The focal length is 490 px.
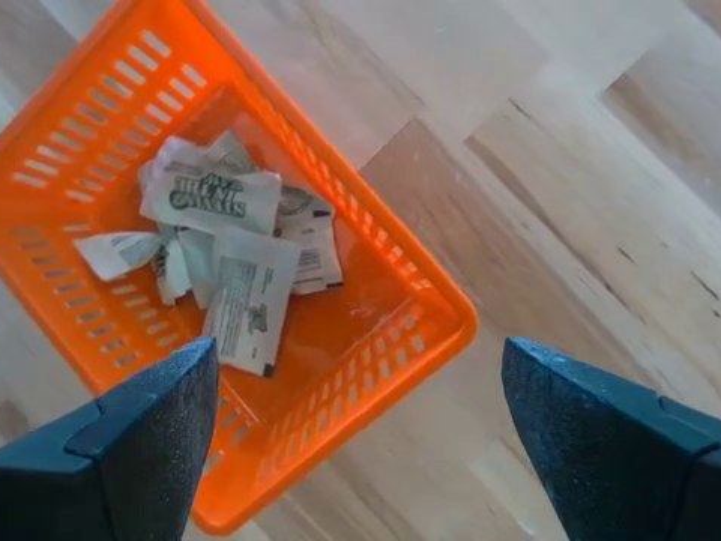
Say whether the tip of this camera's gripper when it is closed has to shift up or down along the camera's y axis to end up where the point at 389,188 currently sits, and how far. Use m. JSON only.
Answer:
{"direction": "up", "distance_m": 0.053}

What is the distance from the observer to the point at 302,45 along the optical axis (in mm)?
205

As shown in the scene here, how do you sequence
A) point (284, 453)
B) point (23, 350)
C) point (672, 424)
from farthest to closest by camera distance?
point (23, 350)
point (284, 453)
point (672, 424)

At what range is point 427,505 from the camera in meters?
0.207

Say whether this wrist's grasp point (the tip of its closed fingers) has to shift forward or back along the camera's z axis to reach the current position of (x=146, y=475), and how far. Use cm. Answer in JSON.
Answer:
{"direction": "back", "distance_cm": 4.1}

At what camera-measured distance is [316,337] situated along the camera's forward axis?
20.7 cm

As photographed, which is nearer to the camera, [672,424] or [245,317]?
[672,424]

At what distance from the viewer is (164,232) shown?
20.5cm

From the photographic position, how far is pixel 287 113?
0.482 feet

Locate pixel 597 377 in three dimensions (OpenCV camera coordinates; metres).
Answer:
(0.041, 0.019, 0.087)

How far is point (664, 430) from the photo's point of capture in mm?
68

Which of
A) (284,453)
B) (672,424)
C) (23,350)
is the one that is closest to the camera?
(672,424)

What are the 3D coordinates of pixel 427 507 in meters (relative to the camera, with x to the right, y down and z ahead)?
(0.028, 0.099, 0.207)

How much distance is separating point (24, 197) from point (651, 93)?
0.797 feet

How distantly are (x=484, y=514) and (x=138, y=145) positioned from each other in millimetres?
212

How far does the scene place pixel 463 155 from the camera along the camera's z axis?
0.200 m

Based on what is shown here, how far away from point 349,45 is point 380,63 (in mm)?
15

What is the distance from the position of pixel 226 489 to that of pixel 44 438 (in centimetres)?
11.8

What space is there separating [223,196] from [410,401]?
11.4 centimetres

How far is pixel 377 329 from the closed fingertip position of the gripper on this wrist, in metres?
0.094

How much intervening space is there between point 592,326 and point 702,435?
0.138m

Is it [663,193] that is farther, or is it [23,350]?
[23,350]

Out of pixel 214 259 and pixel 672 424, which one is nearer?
pixel 672 424

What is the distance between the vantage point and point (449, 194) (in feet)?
0.660

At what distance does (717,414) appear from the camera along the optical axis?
195 millimetres

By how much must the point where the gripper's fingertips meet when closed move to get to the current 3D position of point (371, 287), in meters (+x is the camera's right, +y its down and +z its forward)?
(0.002, -0.012, 0.094)

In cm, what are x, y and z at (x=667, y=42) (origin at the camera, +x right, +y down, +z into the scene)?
(11.5, -8.5, 19.2)
